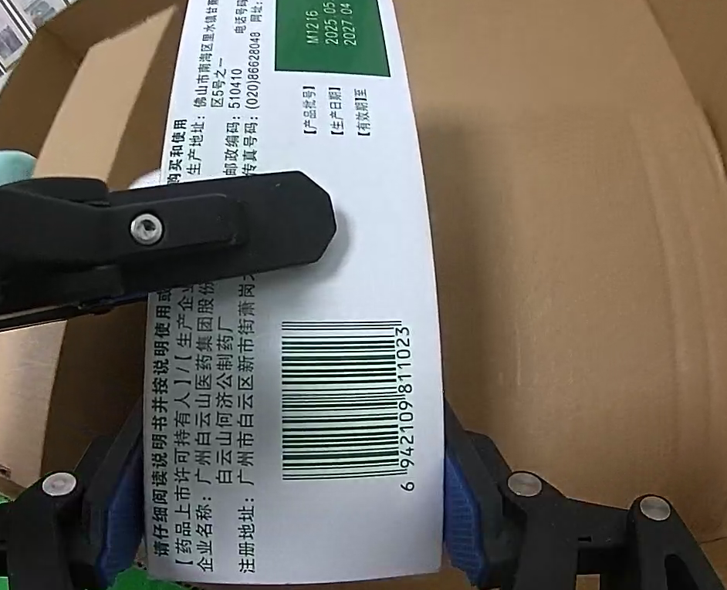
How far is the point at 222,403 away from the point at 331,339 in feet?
0.08

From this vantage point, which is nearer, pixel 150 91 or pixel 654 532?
pixel 654 532

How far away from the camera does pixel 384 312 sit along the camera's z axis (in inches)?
3.97

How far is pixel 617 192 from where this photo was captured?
0.17m

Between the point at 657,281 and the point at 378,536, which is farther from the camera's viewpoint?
the point at 657,281

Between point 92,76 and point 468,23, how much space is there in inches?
8.24

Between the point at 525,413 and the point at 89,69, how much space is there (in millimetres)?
284

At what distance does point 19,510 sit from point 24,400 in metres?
0.12

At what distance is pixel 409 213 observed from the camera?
108 millimetres

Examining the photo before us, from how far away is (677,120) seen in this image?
0.539ft

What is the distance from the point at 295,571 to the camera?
0.276 feet

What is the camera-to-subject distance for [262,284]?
0.319ft

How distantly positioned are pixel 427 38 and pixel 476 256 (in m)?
0.12

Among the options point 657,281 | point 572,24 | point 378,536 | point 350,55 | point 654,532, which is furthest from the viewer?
point 572,24

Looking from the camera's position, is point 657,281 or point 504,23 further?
point 504,23

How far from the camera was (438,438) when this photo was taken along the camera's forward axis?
0.10 meters

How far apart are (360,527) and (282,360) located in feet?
0.12

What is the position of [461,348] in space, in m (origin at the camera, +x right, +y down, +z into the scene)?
(0.035, 0.019, 0.168)

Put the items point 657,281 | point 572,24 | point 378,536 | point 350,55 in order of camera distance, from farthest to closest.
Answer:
1. point 572,24
2. point 657,281
3. point 350,55
4. point 378,536

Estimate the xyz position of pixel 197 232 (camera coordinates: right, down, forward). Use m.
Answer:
(-0.029, -0.011, 0.080)

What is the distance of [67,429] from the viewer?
149 mm

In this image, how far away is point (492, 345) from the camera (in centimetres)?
16.5

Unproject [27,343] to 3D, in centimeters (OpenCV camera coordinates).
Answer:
(-13.3, 2.2, 15.8)
